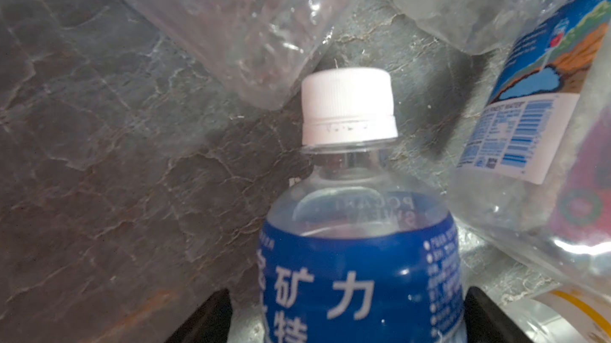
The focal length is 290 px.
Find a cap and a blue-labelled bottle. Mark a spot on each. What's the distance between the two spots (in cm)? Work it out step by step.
Cap: at (347, 103), depth ≈ 8.3 cm
Blue-labelled bottle: at (359, 251), depth ≈ 6.7 cm
Gap in the image plane ≈ 3.4 cm
Depth gap = 8.3 - 6.7 = 1.6 cm
Total distance = √(gap in the image plane² + depth gap²) = √(3.4² + 1.6²) = 3.8 cm
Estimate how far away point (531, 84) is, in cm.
10.3
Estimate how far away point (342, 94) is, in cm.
8.3
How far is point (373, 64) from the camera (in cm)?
13.2
